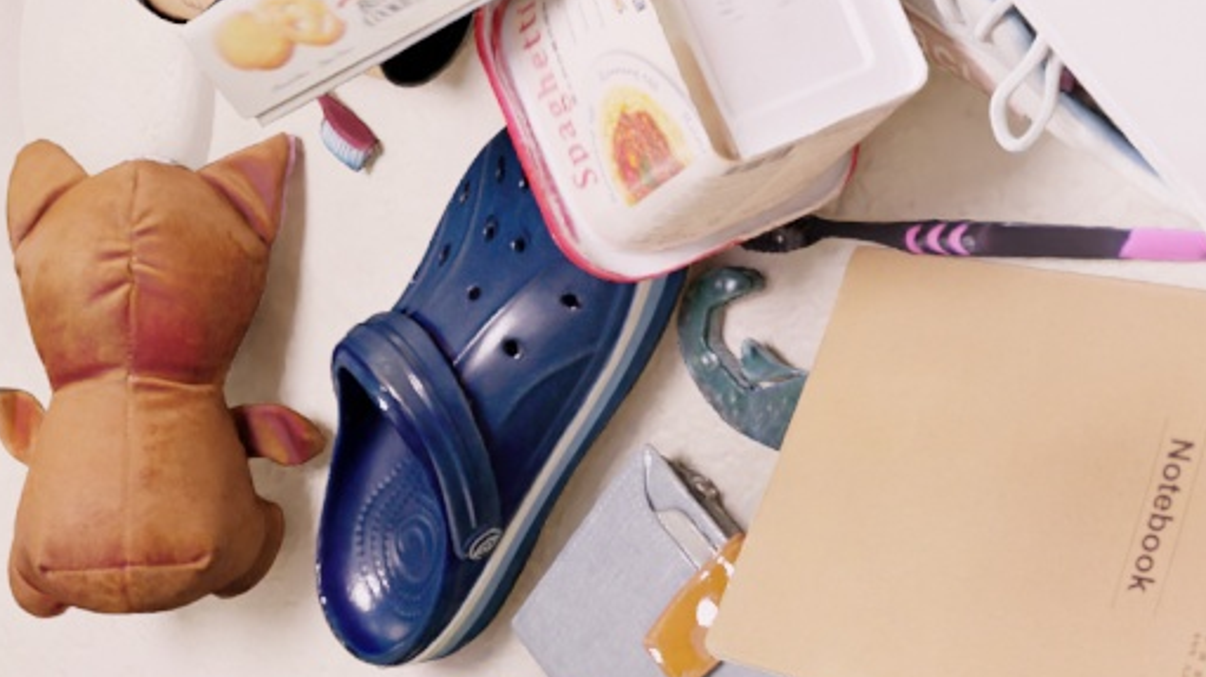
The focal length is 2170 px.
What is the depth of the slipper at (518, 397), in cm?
80.0
